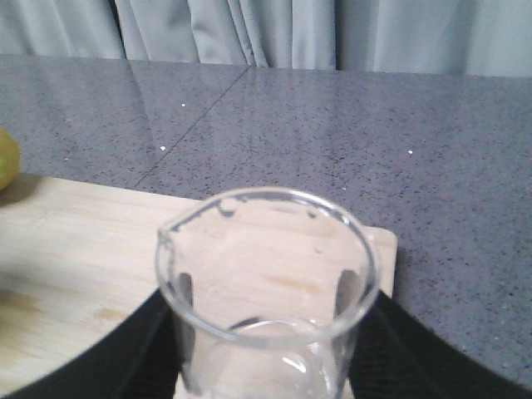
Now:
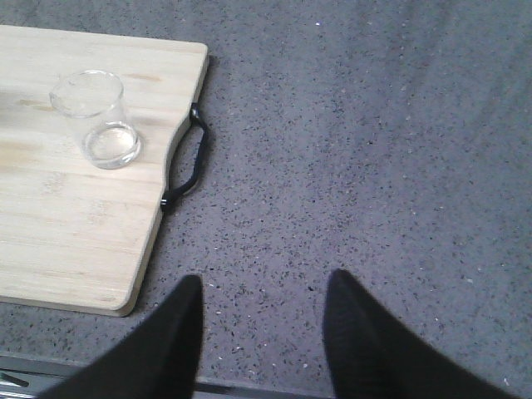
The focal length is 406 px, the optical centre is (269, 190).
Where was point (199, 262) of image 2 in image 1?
out of view
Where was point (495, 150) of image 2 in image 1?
out of view
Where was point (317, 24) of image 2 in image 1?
out of view
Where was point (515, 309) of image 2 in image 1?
out of view
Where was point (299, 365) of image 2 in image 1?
out of view
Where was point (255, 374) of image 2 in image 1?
out of view
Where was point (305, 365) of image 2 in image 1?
out of view
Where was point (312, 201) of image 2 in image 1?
out of view
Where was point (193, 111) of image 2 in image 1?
hidden
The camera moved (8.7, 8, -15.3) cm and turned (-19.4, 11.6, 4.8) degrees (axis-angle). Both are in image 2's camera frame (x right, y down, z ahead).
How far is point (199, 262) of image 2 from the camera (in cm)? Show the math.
Same point in image 1: out of view, so can't triangulate
Depth ≈ 29.7 cm
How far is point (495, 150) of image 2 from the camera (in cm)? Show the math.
Same point in image 1: out of view, so can't triangulate
Depth ≈ 36.2 cm
